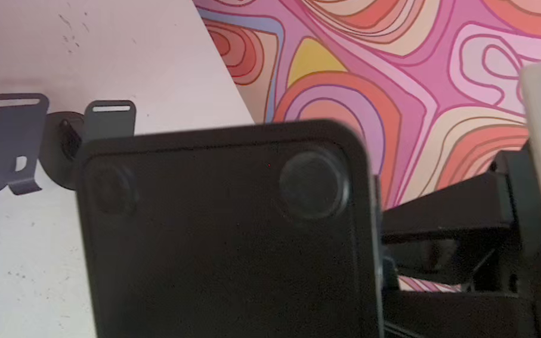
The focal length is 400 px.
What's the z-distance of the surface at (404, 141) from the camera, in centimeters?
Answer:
It's roughly 68.7 centimeters from the lens.
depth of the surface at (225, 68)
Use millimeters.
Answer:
About 723 millimeters.
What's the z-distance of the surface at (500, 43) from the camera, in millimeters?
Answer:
Roughly 594 millimeters.
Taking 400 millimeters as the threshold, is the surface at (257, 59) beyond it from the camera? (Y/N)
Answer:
Y
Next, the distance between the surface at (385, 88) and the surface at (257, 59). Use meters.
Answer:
About 0.244 meters apart.
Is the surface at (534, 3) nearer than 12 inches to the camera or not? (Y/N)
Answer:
N
